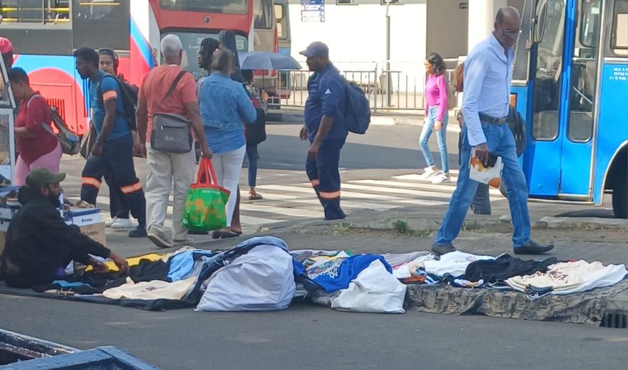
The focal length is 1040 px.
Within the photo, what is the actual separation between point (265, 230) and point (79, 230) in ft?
9.84

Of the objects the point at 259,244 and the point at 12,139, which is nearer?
the point at 259,244

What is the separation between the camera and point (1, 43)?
1059 cm

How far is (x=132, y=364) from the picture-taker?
11.3 ft

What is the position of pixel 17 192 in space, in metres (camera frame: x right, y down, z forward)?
(-2.34, 0.06, 8.26)

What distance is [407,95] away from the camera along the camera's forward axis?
28578mm

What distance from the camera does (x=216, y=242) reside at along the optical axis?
9.98 metres

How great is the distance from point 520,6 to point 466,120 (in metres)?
22.8

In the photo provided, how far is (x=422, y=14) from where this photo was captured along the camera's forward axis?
34094 mm

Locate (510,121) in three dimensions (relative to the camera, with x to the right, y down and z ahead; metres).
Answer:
(1.80, -0.58, 9.57)

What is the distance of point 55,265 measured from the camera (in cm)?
781

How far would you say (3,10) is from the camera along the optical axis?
19859mm

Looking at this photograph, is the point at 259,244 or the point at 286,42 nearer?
the point at 259,244

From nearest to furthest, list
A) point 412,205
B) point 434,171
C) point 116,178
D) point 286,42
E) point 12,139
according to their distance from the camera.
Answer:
1. point 12,139
2. point 116,178
3. point 412,205
4. point 434,171
5. point 286,42

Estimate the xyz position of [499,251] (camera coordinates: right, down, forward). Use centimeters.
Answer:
(152, 55, 859)

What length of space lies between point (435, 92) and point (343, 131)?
5.36 meters

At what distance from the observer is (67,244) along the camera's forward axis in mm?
7656

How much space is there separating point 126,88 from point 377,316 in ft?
15.4

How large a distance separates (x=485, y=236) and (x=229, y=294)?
3096 millimetres

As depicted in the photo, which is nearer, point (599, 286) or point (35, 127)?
point (599, 286)

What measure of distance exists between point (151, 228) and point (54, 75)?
412 inches

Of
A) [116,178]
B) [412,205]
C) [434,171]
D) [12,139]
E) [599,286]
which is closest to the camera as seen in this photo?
[599,286]

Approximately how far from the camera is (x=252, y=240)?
24.2ft
